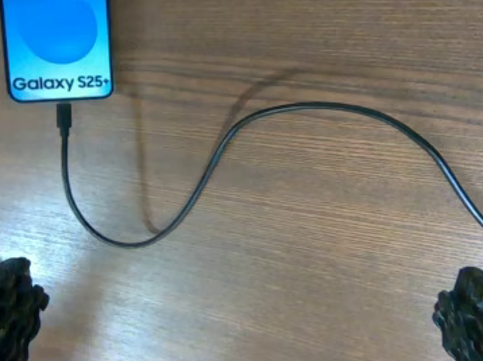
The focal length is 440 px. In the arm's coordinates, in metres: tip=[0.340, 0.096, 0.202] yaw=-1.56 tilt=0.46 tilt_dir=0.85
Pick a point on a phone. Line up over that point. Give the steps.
Phone: pixel (53, 10)
Going straight down, the gripper lands at: (358, 140)
Offset right in the picture ≈ -0.217 m
Offset up in the picture ≈ 0.091 m
Picture right, in the arm's axes = (cos(yaw), sin(yaw)) = (cos(-1.56), sin(-1.56)) = (0.011, -1.000)
Picture up, in the arm's axes = (-sin(yaw), cos(yaw)) = (1.000, 0.011)
Move = offset right × picture right + offset up × picture up = -0.217 × (0.011, -1.000) + 0.091 × (1.000, 0.011) = (0.089, 0.218) m
New position = tip + move = (0.340, 0.096) + (0.089, 0.218) = (0.429, 0.314) m
Length of the move = √(0.089² + 0.218²) = 0.235 m
Already lined up (within 0.02 m)? 0.235 ≥ 0.02, so no
